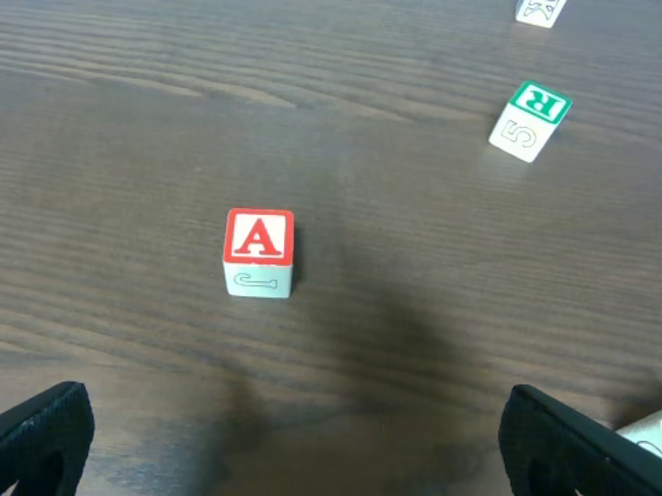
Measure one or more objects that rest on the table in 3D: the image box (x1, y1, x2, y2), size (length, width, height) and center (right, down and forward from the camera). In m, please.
1. white block: [223, 208, 294, 298]; [0.031, 0.029, 0.033]; [-0.033, 0.005, 0.207] m

